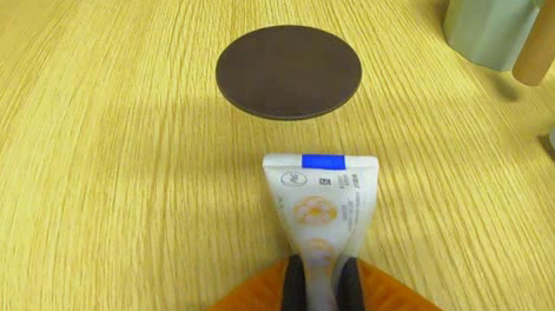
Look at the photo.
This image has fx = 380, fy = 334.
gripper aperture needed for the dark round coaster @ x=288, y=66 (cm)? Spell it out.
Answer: Nine centimetres
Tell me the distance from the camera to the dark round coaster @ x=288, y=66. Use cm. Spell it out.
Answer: Twenty-four centimetres
